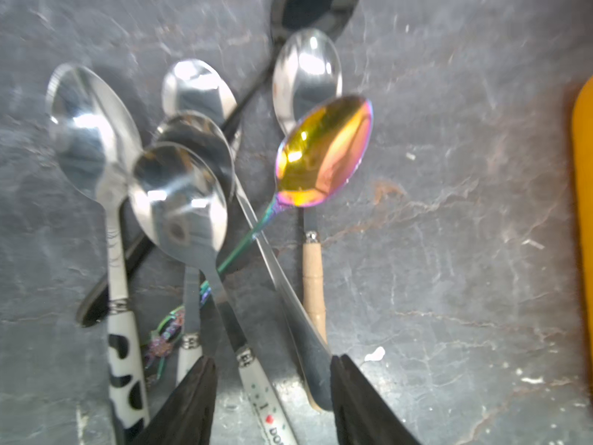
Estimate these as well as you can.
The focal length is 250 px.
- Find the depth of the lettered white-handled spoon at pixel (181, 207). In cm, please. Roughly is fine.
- 10 centimetres
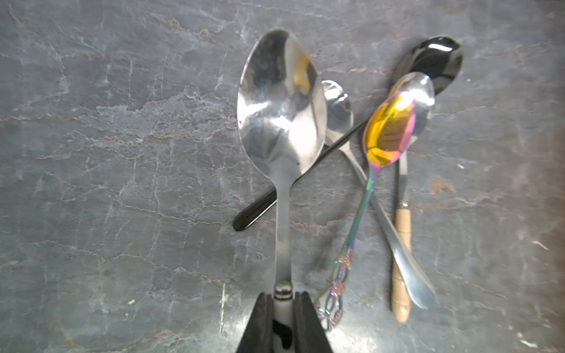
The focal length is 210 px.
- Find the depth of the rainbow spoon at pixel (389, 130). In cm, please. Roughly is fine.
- 15 centimetres
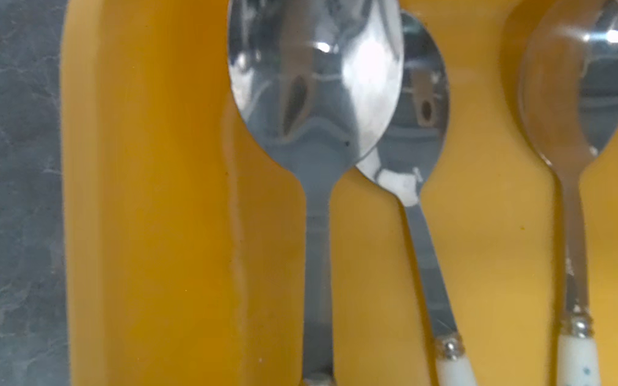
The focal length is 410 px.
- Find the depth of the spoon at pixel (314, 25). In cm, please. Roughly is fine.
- 8 centimetres
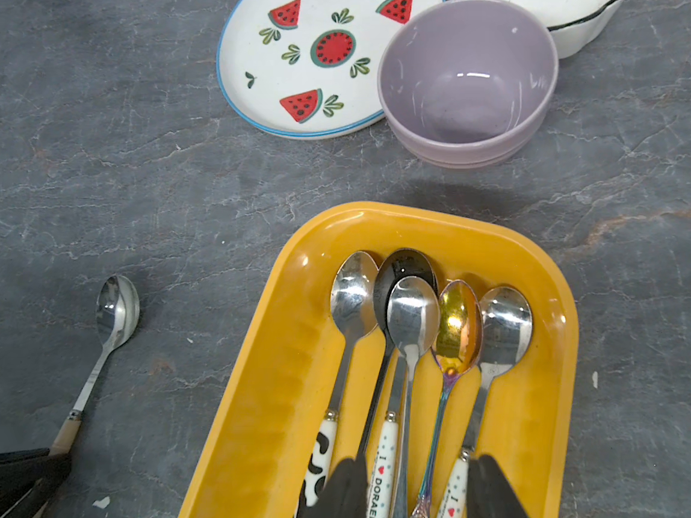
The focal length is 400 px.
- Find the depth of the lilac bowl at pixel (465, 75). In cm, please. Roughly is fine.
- 29 centimetres
